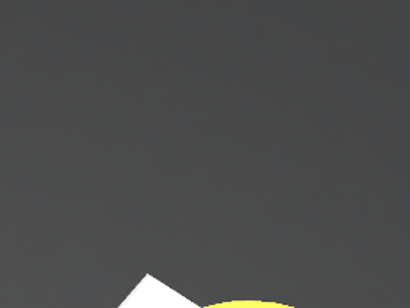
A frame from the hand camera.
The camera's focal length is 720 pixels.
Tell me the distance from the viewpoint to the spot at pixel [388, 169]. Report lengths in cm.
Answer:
roughly 176.9 centimetres
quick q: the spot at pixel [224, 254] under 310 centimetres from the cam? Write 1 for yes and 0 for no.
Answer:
1
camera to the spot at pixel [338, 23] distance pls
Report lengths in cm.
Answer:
roughly 232.7 centimetres
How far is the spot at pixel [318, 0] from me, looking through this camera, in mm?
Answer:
roughly 2412 millimetres
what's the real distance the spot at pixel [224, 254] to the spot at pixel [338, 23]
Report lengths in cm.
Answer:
roughly 121.0 centimetres
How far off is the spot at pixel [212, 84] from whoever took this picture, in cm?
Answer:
roughly 180.0 centimetres
